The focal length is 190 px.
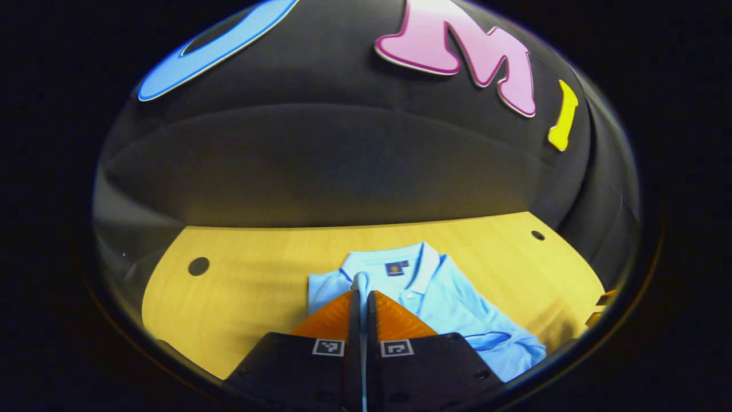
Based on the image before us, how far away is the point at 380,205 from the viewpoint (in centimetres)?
33.0

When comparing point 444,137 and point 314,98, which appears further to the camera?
point 444,137

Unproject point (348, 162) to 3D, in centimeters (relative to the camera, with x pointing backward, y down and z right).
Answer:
(-24.3, -7.5, -2.3)

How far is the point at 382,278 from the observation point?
10.14 inches

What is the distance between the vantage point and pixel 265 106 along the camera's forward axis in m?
0.156

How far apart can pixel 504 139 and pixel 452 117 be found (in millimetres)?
133

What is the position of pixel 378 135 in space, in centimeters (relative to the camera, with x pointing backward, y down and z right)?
(-21.7, -11.0, 1.7)

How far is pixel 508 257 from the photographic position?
0.293 meters

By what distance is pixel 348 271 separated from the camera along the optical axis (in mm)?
266

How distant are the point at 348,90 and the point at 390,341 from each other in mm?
245

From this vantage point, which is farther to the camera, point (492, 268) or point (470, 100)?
point (492, 268)

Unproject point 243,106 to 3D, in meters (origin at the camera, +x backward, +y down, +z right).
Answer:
(-0.146, -0.140, -0.145)

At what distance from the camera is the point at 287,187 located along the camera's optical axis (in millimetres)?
259

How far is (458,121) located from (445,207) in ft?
0.680

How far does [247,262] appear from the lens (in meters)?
0.256

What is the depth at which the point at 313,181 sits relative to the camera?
25.9cm

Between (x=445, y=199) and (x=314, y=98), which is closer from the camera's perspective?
(x=314, y=98)

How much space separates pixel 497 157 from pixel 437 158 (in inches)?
5.56

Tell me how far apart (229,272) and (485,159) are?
1.633ft

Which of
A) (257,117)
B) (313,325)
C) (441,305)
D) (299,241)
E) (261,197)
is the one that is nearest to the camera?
(313,325)

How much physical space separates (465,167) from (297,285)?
1.135 feet

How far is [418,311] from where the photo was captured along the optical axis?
0.201 m

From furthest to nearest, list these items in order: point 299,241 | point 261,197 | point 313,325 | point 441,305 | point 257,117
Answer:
1. point 299,241
2. point 261,197
3. point 441,305
4. point 257,117
5. point 313,325
